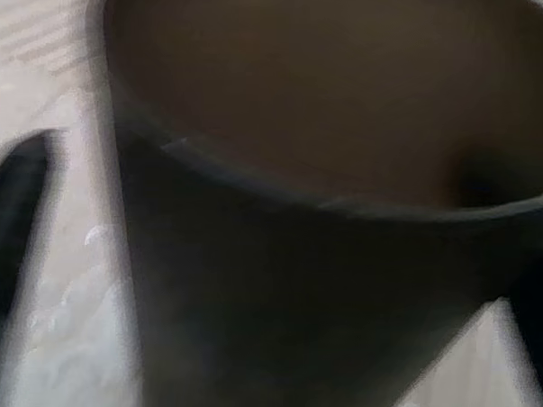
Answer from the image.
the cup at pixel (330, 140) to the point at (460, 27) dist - 1.4 inches
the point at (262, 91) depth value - 5.2 inches
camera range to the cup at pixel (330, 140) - 5.3 inches
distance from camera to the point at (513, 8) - 4.2 inches
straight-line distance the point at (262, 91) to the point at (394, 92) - 1.1 inches
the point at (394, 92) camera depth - 4.9 inches
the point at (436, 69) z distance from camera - 4.7 inches
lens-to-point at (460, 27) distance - 4.5 inches
